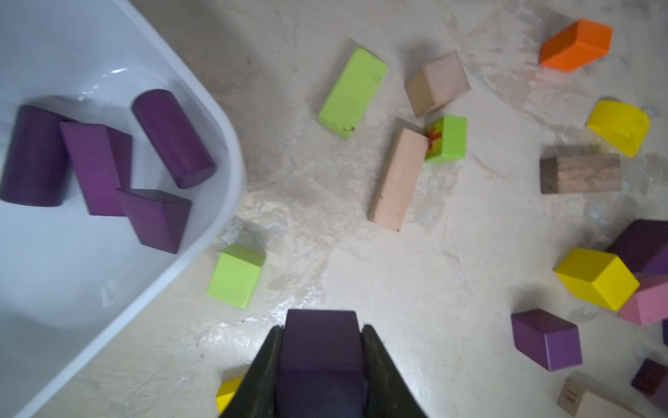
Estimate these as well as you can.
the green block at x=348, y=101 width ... 2.9 cm.
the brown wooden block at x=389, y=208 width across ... 2.6 cm.
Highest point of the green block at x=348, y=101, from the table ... 1.5 cm.
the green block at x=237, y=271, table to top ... 3.1 cm.
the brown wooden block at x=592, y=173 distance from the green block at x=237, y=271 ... 29.5 cm.
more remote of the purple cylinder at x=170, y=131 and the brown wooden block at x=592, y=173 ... The brown wooden block.
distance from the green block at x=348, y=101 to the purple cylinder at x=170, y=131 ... 12.6 cm.
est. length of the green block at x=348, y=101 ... 6.3 cm.
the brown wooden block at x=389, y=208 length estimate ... 7.4 cm.
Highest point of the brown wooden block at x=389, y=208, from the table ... 1.6 cm.
